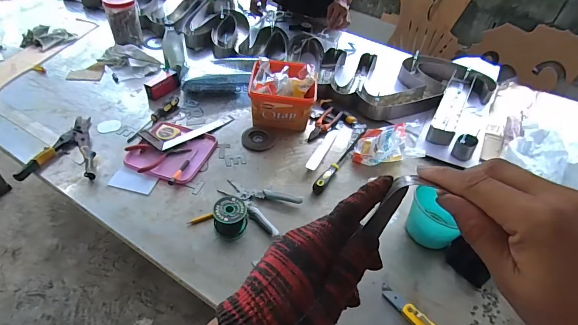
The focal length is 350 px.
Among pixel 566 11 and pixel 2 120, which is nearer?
pixel 2 120

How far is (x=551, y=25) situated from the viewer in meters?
1.66

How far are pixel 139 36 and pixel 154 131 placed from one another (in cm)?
53.0

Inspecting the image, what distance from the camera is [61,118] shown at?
982 millimetres

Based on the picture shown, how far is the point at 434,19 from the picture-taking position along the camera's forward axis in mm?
1896

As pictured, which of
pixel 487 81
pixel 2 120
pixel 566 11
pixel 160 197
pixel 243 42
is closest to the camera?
pixel 160 197

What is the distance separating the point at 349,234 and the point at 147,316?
4.421 feet

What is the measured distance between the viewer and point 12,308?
132.2cm

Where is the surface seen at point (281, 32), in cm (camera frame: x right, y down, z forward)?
(-3.1, -51.3, 137.6)

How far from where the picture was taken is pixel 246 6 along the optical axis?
5.239ft

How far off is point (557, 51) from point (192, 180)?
6.098ft

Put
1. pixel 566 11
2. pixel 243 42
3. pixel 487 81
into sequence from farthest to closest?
pixel 566 11 > pixel 243 42 > pixel 487 81

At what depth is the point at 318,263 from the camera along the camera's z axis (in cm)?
25.1

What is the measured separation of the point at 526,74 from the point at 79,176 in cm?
206.6

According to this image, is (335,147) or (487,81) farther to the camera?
(487,81)

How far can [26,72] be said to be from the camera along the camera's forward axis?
44.65 inches

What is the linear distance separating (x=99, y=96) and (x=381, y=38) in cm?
166.4

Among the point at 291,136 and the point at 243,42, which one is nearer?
the point at 291,136

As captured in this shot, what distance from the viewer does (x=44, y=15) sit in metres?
1.40

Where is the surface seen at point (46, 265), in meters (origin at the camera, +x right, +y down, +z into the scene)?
(-1.001, 0.427, 1.441)

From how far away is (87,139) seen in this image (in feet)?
3.06

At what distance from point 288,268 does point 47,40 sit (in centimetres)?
141.4

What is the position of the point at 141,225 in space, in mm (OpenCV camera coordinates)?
(-323, 137, 763)
